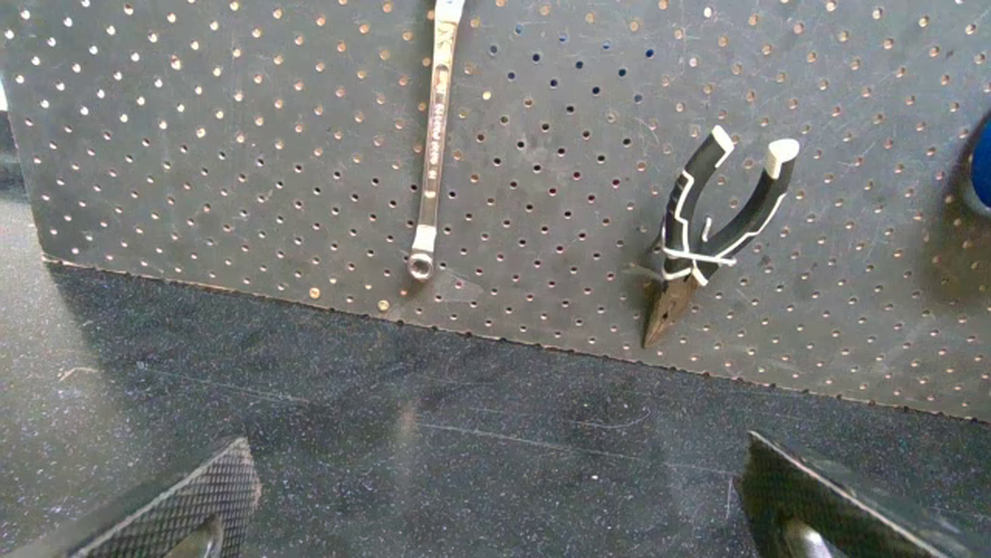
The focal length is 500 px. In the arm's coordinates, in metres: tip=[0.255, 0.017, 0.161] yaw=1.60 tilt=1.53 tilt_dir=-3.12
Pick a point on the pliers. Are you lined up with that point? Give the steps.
Pliers: pixel (757, 208)
Spot straight below the gripper: below the image
Offset right in the image ≈ 0.142 m
Offset up in the image ≈ 0.205 m
Image right, in the arm's axes = (cos(yaw), sin(yaw)) = (cos(1.60), sin(1.60)) = (-0.029, 1.000)
Image up, in the arm's axes = (-sin(yaw), cos(yaw)) = (-1.000, -0.029)
Move = offset right × image right + offset up × image up = 0.142 × (-0.029, 1.000) + 0.205 × (-1.000, -0.029) = (-0.209, 0.136) m
Target = tip + move = (0.255, 0.017) + (-0.209, 0.136) = (0.046, 0.153) m
Distance to move = √((-0.209)² + 0.136²) = 0.249 m
Lined up (within 0.02 m)? 0.249 ≥ 0.02, so no
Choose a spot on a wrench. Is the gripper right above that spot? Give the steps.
Wrench: pixel (434, 148)
Spot straight below the gripper: below the image
Offset right in the image ≈ -0.045 m
Offset up in the image ≈ 0.244 m
Image right, in the arm's axes = (cos(yaw), sin(yaw)) = (cos(1.60), sin(1.60)) = (-0.029, 1.000)
Image up, in the arm's axes = (-sin(yaw), cos(yaw)) = (-1.000, -0.029)
Move = offset right × image right + offset up × image up = -0.045 × (-0.029, 1.000) + 0.244 × (-1.000, -0.029) = (-0.243, -0.052) m
Target = tip + move = (0.255, 0.017) + (-0.243, -0.052) = (0.012, -0.035) m
Distance to move = √((-0.243)² + (-0.052)²) = 0.249 m
Lined up (within 0.02 m)? 0.249 ≥ 0.02, so no
